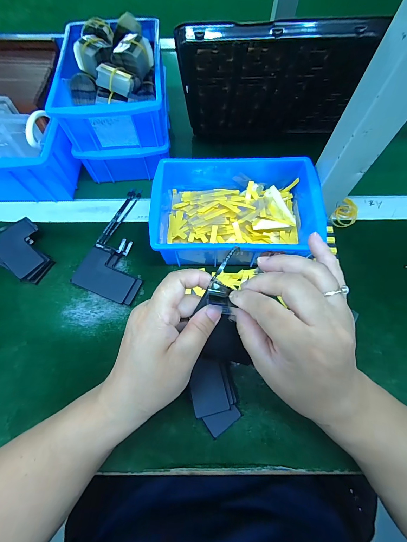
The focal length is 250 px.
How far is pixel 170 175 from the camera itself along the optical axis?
342 mm

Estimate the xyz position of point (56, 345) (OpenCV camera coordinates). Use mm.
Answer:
(-174, 89, 291)

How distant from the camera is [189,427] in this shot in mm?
256

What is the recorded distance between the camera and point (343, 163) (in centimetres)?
26.2

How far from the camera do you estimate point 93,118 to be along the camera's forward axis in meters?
0.296

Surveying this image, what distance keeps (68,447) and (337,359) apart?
191 mm

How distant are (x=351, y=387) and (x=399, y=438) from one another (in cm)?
6.0

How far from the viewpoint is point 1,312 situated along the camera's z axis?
306mm

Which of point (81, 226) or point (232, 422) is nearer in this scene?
point (232, 422)

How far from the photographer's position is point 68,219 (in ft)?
1.191

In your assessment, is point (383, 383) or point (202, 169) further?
point (202, 169)

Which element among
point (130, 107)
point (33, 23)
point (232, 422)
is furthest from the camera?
point (33, 23)

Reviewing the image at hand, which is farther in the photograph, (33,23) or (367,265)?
(33,23)

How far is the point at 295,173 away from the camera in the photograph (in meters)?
0.335

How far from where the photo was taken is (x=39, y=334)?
0.972 ft

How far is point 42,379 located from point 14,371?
33mm

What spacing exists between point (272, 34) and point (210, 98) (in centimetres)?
13.3

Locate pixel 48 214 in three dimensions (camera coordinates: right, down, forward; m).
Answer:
(-0.230, -0.084, 0.365)

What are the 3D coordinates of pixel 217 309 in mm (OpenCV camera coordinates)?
(12, 32, 202)

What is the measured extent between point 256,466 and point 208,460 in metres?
0.047

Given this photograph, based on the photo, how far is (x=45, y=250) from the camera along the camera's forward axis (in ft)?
1.106

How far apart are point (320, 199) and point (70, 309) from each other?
1.092 feet

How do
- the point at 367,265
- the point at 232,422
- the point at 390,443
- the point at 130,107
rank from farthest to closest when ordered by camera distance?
1. the point at 367,265
2. the point at 130,107
3. the point at 232,422
4. the point at 390,443
